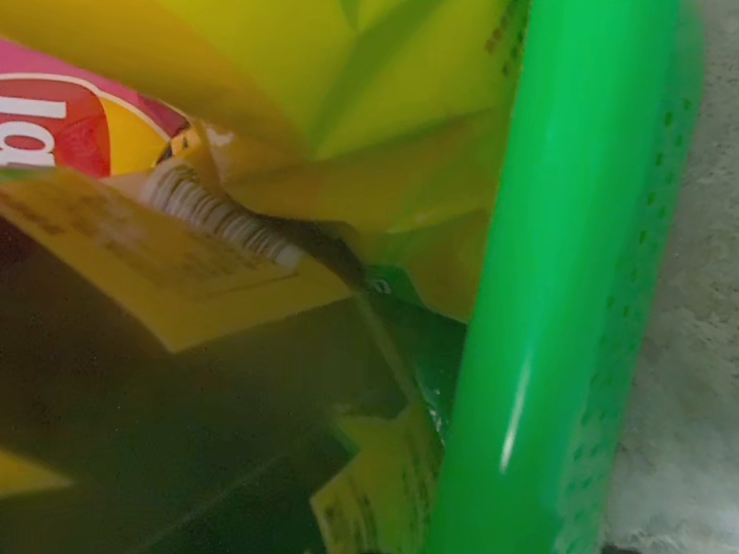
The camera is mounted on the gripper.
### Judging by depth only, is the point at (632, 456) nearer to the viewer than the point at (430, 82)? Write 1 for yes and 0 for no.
0

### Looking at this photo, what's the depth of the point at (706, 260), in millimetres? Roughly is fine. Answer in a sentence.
The estimated depth of the point at (706, 260) from the camera is 145 millimeters.

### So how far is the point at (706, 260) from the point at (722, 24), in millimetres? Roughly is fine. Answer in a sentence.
The Euclidean distance from the point at (706, 260) to the point at (722, 24) measures 50 millimeters.

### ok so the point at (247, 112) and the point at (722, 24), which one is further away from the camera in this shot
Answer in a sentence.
Depth comparison of the point at (247, 112) and the point at (722, 24): the farther is the point at (722, 24).

